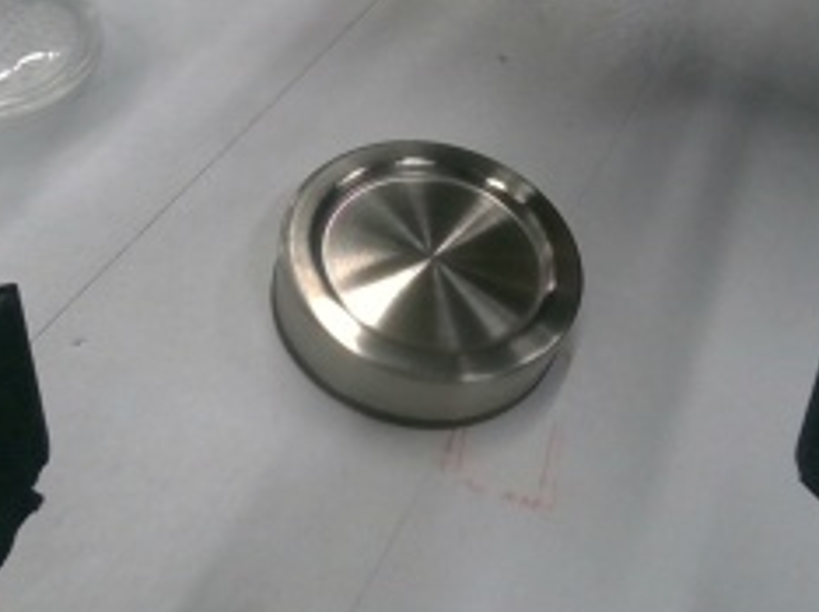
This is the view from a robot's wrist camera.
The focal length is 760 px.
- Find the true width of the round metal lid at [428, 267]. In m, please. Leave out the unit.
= 0.067
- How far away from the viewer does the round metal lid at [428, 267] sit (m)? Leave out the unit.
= 0.175
